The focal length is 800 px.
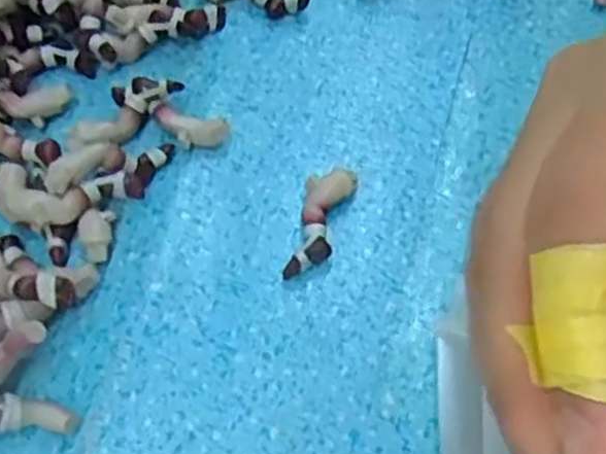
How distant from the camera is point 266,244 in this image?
0.743ft

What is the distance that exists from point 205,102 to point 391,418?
0.112 metres

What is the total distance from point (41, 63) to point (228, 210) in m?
0.077

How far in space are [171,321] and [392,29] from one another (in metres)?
0.122

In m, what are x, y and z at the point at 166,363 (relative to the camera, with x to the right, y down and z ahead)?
(-0.036, 0.036, 0.209)

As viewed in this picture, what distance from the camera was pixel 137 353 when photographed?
20.9 centimetres

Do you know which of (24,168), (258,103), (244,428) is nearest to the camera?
(244,428)

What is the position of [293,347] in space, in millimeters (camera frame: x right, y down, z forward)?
(-3, 32, 212)

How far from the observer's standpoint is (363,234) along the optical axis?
0.229 metres

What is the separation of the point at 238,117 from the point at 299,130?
0.019 metres

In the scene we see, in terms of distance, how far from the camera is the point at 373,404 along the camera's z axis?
0.675ft

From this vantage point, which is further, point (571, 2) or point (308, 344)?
point (571, 2)

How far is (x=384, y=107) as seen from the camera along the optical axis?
25.0cm

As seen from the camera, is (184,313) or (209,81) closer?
(184,313)

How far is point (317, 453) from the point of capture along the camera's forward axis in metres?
0.200

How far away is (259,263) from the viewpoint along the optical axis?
22.4 centimetres

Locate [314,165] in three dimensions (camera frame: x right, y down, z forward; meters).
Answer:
(0.004, -0.019, 0.239)

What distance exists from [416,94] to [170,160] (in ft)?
0.263

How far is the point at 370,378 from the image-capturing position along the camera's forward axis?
0.685ft

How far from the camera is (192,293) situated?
8.60 inches

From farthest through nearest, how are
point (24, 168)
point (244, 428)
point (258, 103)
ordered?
1. point (258, 103)
2. point (24, 168)
3. point (244, 428)

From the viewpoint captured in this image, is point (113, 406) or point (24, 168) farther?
point (24, 168)

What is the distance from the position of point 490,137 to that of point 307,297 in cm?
7.7
